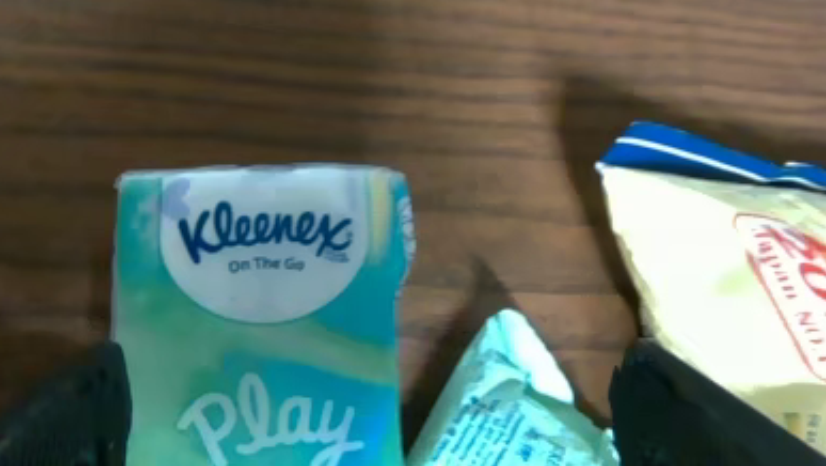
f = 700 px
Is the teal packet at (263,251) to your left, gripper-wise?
Yes.
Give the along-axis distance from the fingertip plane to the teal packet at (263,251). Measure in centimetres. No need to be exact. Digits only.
3
